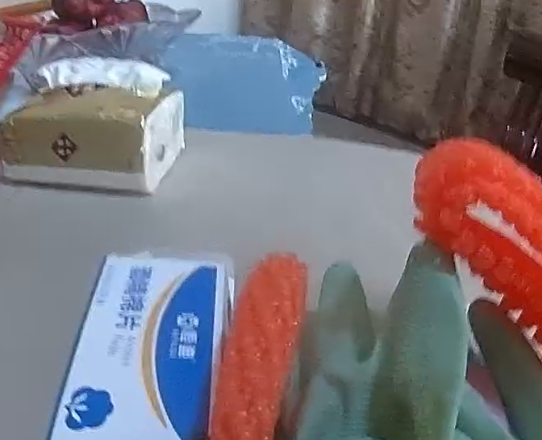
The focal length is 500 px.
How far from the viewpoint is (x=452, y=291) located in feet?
0.446

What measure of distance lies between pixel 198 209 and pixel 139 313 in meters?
0.143

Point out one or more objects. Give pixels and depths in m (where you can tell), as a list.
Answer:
- blue-and-white box (148, 366): 0.156 m
- crumpled green plastic bag (430, 414): 0.122 m
- glass fruit bowl (107, 19)
- tissue box (95, 140): 0.307 m
- long orange foam net (256, 382)

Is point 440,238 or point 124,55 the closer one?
point 440,238

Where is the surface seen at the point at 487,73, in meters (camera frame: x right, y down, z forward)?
(0.829, -0.595, 1.733)

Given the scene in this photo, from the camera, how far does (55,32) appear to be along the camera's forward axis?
19.97 inches

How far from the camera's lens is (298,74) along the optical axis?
0.901m

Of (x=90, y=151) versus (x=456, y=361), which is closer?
(x=456, y=361)

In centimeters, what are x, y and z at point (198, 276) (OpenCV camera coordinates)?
(-3.0, 2.3, 20.3)

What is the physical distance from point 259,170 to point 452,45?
1.748m

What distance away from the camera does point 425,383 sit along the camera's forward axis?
128 mm

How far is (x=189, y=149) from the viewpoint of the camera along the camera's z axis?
397 mm

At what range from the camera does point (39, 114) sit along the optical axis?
30.7 centimetres

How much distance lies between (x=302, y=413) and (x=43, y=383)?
111mm

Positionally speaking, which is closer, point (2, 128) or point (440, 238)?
point (440, 238)

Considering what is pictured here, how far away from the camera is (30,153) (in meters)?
0.315

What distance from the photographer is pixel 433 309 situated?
136 millimetres

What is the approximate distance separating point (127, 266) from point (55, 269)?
7.0 cm
